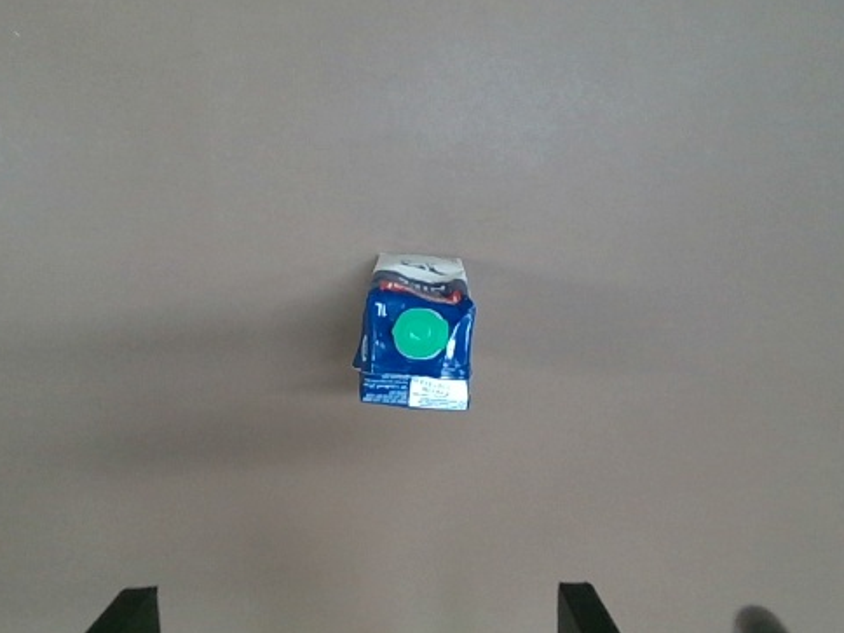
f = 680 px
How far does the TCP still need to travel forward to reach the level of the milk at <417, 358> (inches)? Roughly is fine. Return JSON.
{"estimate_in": 10}
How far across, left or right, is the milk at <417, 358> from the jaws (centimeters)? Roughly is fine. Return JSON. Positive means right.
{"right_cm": 2}
